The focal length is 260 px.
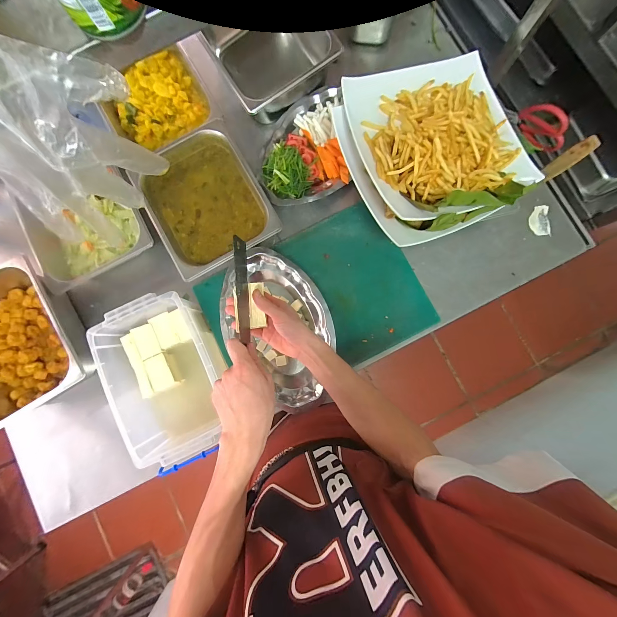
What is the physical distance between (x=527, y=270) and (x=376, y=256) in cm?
40.4

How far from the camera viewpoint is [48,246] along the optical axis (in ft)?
2.48

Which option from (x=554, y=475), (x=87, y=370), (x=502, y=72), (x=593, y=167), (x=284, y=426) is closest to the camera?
(x=554, y=475)

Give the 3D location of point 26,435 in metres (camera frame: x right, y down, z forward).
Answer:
(-0.736, 0.332, 0.682)

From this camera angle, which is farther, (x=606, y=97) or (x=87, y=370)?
(x=606, y=97)

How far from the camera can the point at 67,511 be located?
680mm

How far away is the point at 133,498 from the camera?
173.6 centimetres

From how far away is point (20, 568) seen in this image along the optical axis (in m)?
1.65

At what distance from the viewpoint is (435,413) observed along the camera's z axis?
1.62 m

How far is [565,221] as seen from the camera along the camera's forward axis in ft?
2.33

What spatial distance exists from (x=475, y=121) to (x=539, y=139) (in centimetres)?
27.1

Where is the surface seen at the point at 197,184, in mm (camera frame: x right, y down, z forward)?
(-300, -336, 708)

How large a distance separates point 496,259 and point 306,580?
30.15 inches

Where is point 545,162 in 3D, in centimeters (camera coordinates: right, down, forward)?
(66.2, -40.9, 73.3)

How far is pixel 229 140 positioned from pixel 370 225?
433 mm

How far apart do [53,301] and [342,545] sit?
812 mm

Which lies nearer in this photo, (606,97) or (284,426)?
(284,426)

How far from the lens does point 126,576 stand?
1512 mm

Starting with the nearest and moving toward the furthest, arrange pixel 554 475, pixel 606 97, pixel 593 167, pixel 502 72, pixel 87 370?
pixel 554 475
pixel 87 370
pixel 502 72
pixel 606 97
pixel 593 167

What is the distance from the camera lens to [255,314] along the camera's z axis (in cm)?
45.0

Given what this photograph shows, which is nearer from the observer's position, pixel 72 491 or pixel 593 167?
pixel 72 491

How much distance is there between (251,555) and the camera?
1.027 feet

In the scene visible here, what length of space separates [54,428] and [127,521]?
157.0cm
